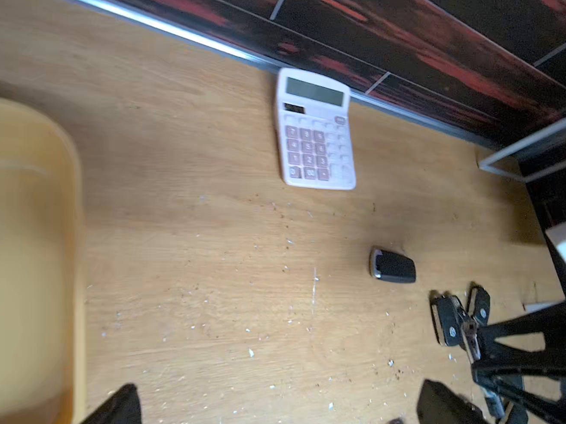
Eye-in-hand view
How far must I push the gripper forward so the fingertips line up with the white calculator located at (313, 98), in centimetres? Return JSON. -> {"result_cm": 38.6}
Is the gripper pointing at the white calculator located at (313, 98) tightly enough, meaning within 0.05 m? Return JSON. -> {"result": false}
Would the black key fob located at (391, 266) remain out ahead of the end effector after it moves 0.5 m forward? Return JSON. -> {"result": false}
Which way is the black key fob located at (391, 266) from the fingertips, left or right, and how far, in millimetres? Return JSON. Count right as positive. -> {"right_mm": 160}
